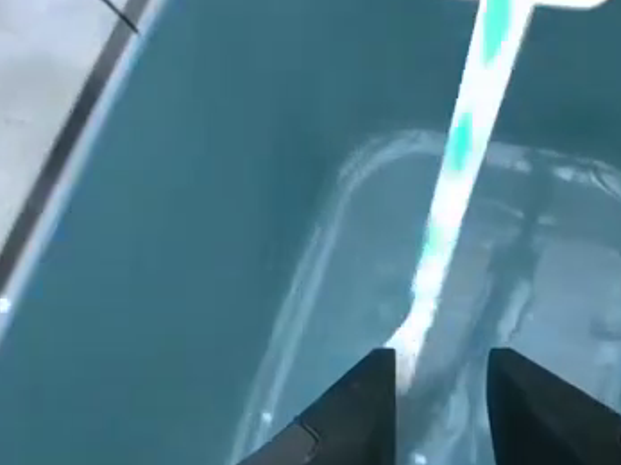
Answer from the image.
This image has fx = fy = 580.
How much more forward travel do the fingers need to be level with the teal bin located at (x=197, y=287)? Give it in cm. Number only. 9.4
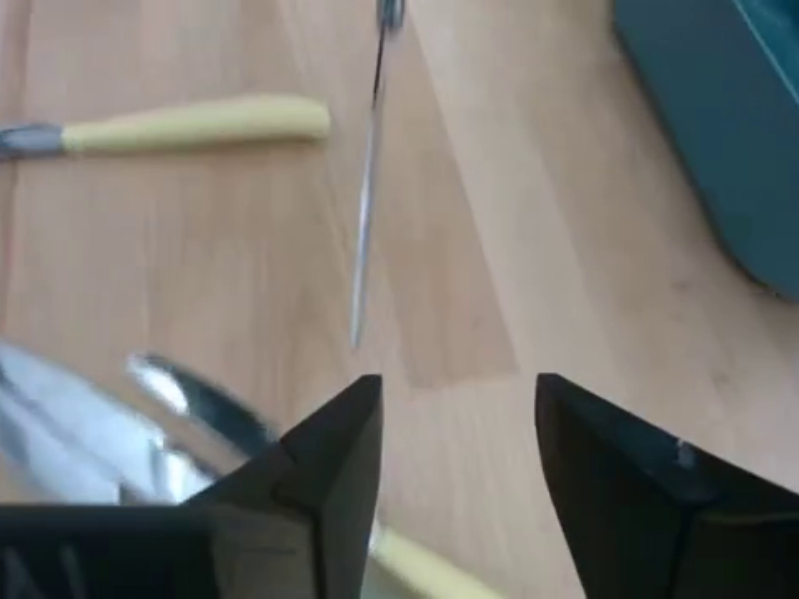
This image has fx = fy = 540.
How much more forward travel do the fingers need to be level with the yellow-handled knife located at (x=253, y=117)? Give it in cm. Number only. 15.3
